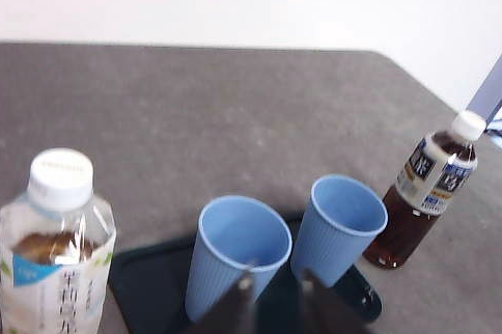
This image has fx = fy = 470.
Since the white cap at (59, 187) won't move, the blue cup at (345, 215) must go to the left in the image to meet it.
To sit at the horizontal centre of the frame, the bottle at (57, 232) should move right.
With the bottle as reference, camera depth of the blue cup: farther.
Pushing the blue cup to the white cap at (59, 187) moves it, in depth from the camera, closer
